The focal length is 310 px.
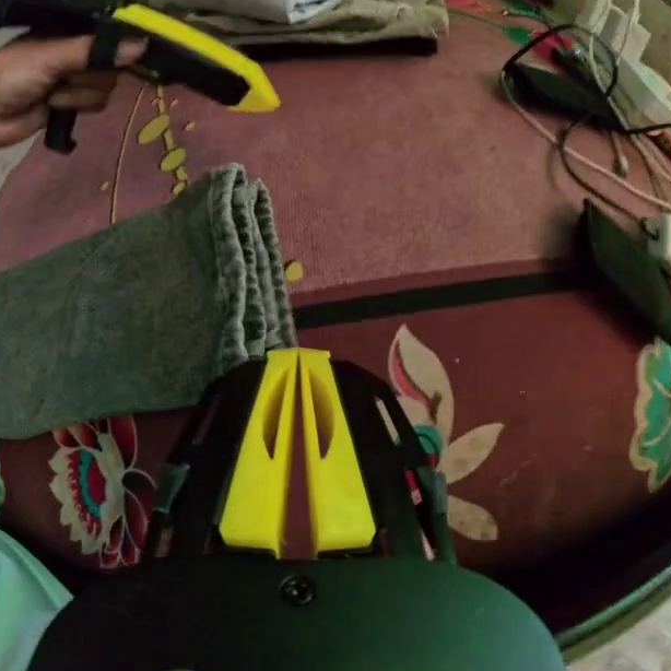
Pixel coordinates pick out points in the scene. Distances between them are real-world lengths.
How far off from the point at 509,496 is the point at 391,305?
0.727 ft

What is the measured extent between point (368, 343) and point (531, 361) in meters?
0.17

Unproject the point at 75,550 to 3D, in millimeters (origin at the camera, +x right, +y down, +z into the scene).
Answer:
(-352, 297, 255)

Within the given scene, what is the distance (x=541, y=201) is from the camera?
0.31 meters

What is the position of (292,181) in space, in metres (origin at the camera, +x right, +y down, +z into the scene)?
(-0.047, -0.183, 0.338)

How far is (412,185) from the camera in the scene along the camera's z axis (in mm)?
324

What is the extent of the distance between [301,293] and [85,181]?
1.511ft

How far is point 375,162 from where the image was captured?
1.100 feet

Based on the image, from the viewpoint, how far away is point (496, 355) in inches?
10.96

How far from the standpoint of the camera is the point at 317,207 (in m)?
0.33

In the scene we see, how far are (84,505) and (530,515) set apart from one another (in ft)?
1.73

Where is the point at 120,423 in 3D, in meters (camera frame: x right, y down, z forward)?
(-0.249, 0.101, 0.290)

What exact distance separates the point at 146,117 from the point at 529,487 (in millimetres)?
781

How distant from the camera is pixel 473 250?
0.30 m

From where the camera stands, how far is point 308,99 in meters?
0.37

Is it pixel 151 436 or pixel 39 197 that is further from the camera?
pixel 39 197

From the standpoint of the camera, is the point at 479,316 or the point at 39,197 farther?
the point at 39,197

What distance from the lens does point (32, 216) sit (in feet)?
1.25

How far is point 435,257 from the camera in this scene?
303mm

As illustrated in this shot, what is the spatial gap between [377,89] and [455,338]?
1.219 ft
